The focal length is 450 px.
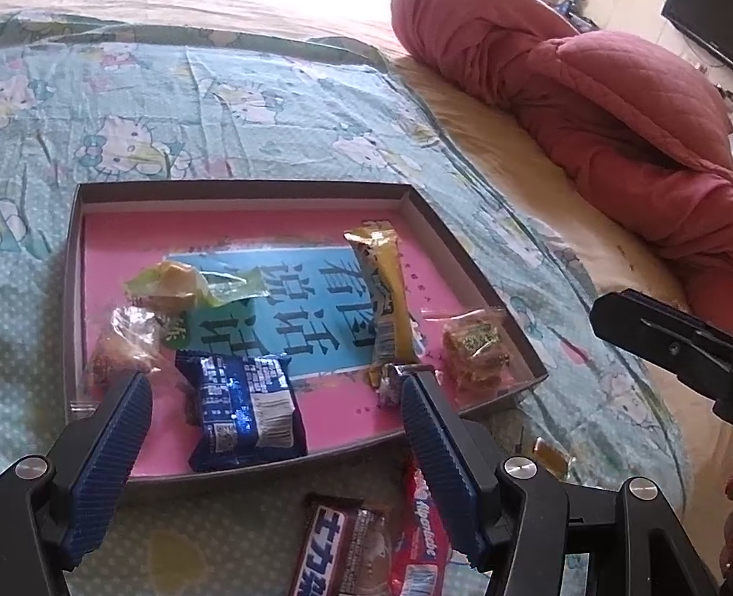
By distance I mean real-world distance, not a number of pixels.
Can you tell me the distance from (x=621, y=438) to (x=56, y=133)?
1.956 ft

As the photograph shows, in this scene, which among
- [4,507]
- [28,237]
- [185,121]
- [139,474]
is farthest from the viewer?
[185,121]

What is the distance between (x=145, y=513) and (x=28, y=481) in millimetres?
148

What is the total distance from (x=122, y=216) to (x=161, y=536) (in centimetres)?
23.4

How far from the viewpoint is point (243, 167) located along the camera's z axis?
404 millimetres

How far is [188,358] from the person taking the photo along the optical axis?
227 millimetres

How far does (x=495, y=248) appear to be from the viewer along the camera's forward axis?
473 millimetres

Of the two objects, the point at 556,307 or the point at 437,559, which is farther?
the point at 556,307

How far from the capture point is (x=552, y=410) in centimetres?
32.7

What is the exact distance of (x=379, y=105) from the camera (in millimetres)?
620

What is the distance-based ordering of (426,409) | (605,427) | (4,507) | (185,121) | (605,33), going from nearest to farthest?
(4,507) < (426,409) < (605,427) < (185,121) < (605,33)

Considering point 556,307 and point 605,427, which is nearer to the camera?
point 605,427

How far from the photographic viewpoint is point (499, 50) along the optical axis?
75.5cm

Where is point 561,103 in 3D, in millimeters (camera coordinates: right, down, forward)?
(384, -349, 739)

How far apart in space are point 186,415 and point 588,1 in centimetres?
318.3

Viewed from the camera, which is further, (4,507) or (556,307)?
(556,307)

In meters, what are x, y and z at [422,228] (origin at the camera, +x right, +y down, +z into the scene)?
(0.053, -0.064, 0.416)

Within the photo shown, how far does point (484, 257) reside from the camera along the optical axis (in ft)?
1.485

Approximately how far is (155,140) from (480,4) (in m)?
0.663

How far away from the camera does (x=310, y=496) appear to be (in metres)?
0.227

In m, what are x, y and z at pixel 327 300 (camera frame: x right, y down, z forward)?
(-0.028, 0.002, 0.326)

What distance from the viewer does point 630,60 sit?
619 mm

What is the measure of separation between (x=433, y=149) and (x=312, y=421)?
44.8 cm
